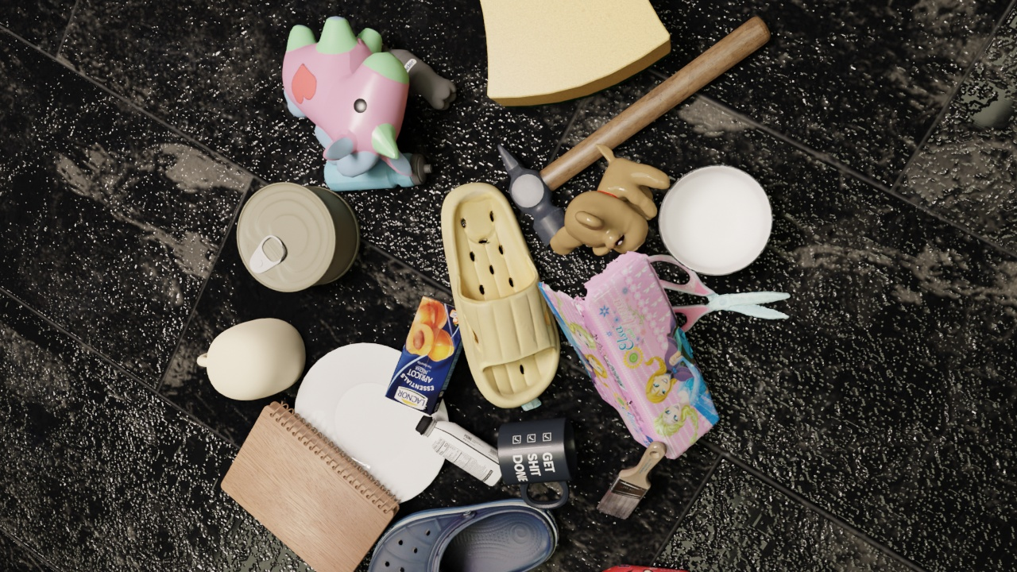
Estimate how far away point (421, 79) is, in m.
0.83
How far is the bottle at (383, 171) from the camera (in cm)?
86.9
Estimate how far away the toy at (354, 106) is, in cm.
82.7
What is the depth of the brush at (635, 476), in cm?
81.2
